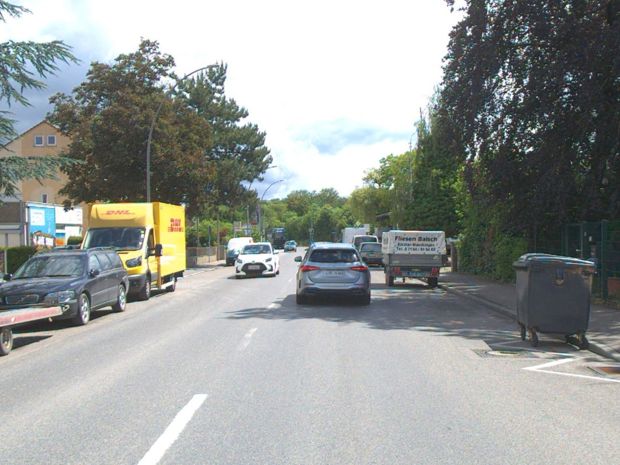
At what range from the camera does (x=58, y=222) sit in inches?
2250

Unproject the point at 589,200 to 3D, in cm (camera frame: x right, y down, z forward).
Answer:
(672, -73, 1798)

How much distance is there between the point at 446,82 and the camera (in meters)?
18.7

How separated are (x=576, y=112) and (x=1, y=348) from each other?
14645 millimetres

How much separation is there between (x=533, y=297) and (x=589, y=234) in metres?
10.3

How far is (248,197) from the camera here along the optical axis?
170 ft

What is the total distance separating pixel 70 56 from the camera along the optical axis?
16071 millimetres

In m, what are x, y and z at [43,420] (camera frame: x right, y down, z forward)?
(-2.30, 1.55, 6.63)

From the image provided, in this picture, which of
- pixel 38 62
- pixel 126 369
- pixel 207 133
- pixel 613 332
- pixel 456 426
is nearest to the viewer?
pixel 456 426

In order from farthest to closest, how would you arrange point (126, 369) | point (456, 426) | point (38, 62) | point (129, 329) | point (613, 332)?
1. point (38, 62)
2. point (129, 329)
3. point (613, 332)
4. point (126, 369)
5. point (456, 426)

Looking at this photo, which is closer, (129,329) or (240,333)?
(240,333)

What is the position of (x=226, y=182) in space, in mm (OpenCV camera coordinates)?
(-5219, -2988, 47895)

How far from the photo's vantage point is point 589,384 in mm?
8156

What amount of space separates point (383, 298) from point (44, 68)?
9784mm

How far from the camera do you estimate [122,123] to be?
3992 centimetres

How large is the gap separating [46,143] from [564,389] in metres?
69.1

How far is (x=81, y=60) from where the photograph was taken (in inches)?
644

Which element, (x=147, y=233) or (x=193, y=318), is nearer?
(x=193, y=318)

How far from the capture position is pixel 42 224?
2112 inches

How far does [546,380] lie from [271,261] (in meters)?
25.1

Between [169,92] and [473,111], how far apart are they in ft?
87.5

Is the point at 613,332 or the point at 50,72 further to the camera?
the point at 50,72

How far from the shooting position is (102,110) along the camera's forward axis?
45.7 metres
